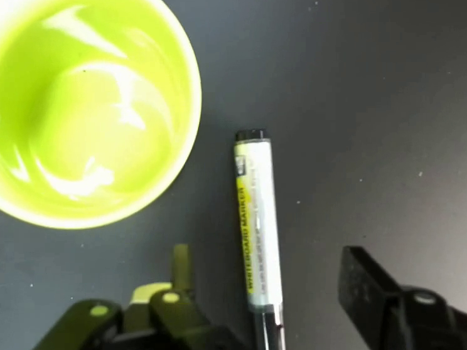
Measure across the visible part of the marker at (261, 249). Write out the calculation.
True span ≈ 1.8 cm
Edges: (243, 251), (278, 249)
Span in the image = √((278 − 243)² + (251 − 249)²) = 35 px
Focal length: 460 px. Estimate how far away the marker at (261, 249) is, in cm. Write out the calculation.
Depth = focal length × true span / span in the image = 460 × 1.8 / 35 = 23.7 cm
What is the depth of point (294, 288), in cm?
25.4
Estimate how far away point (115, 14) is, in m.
0.18
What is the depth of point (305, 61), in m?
0.25
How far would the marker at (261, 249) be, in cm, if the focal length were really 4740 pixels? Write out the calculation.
Depth = focal length × true span / span in the image = 4740 × 1.8 / 35 = 243.8 cm
